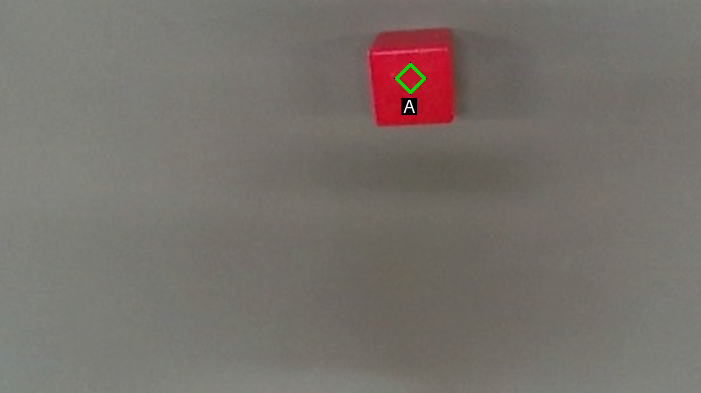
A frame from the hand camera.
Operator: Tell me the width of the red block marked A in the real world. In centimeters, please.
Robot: Around 5 centimeters
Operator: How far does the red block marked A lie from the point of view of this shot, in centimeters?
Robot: Around 42 centimeters
